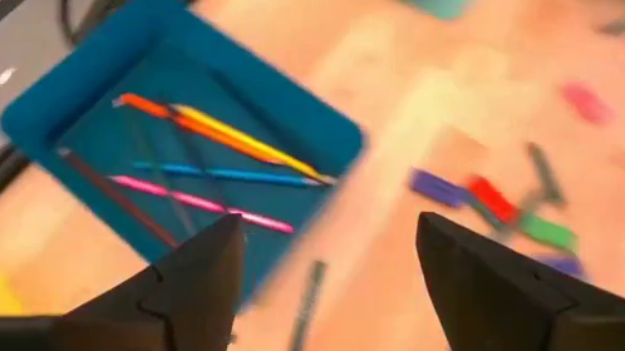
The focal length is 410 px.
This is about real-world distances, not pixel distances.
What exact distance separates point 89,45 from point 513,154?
41.3 cm

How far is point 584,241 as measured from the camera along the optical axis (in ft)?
1.265

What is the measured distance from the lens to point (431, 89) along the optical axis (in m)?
0.427

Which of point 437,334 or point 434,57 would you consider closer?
point 437,334

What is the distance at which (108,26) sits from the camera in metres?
0.353

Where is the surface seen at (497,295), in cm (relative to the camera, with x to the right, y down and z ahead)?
(3.3, 2.1, 7.4)

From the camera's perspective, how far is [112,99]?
39.2 cm

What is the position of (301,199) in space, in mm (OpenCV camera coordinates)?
(-10, 22, 374)

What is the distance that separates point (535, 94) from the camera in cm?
43.4

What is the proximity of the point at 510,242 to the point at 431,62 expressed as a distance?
200 mm

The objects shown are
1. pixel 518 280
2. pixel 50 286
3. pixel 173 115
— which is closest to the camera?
pixel 518 280

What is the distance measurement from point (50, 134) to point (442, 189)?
1.209 feet

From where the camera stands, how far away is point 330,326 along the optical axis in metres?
0.345

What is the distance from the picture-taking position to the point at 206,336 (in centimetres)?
7.5

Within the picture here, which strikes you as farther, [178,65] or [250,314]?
[178,65]

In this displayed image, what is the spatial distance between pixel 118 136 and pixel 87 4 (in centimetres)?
113.8

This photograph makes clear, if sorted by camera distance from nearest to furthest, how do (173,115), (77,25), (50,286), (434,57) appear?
(50,286) → (173,115) → (434,57) → (77,25)

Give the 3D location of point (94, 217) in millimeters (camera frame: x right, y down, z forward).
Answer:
(-197, 38, 358)

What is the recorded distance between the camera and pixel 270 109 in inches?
15.64

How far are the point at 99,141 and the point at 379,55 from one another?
0.298 m

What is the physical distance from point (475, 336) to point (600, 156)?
42.5 cm

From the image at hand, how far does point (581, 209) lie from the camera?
1.298 feet
